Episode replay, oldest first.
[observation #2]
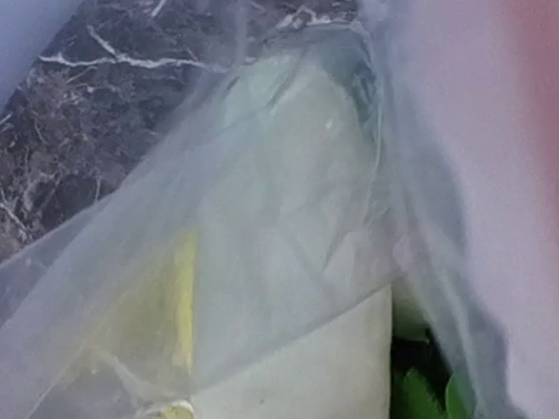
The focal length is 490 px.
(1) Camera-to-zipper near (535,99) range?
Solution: around 270 millimetres
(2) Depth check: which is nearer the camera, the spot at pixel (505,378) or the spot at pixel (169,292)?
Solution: the spot at pixel (505,378)
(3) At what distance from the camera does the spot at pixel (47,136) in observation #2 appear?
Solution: around 423 millimetres
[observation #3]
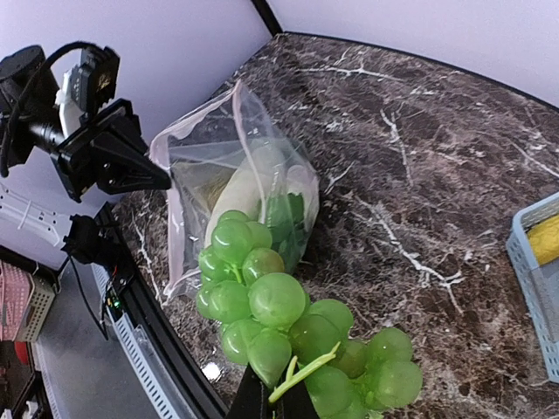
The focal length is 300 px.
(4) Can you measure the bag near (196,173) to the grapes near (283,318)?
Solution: around 193 millimetres
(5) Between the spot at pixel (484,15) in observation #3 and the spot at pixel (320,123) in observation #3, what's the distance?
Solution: around 373 millimetres
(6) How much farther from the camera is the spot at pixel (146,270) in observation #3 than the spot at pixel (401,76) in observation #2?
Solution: 260 millimetres
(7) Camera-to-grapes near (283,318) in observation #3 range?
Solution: around 88 millimetres
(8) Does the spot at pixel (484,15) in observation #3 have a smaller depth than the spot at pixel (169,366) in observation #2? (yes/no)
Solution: no
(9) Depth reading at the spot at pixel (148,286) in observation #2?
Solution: around 315 millimetres
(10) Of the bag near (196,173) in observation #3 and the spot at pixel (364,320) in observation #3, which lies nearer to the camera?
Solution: the bag near (196,173) in observation #3
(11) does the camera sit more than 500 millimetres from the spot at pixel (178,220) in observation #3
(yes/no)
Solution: no
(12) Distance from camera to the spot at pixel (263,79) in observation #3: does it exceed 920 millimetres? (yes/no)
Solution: no
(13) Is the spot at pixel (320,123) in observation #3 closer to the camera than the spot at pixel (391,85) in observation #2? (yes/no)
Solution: no
